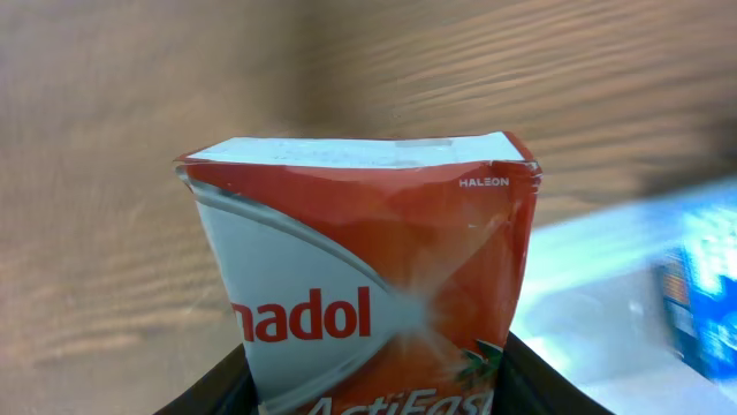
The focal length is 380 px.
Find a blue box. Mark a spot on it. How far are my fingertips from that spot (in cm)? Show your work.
Where the fingertips would meet: at (367, 340), depth ≈ 9.5 cm
Blue box: at (697, 269), depth ≈ 21.0 cm
Forward = object depth − fingertip depth = 21.0 − 9.5 = 11.5 cm
Right of the fingertips ≈ 18.6 cm
Down from the fingertips ≈ 0.1 cm
Total distance = √(forward² + right² + down²) = √(11.5² + 18.6² + 0.1²) = 21.9 cm
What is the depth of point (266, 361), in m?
0.07
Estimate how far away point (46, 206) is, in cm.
24.6
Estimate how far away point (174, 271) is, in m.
0.25
